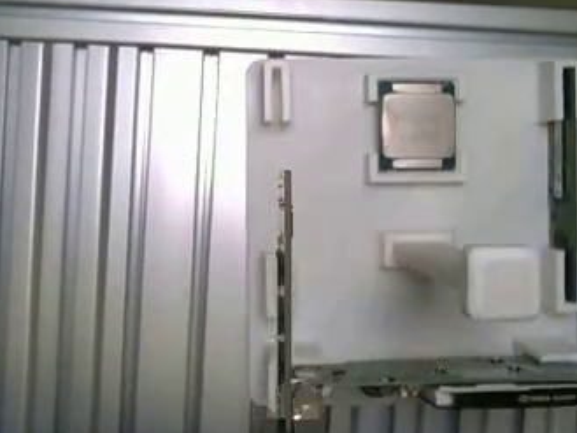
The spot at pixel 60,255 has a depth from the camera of 411 millimeters.
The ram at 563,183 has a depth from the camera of 408 millimeters.
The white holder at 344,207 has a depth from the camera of 415 millimeters.
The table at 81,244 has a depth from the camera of 412 millimeters.
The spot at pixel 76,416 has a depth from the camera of 415 millimeters.
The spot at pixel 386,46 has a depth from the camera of 420 millimeters.
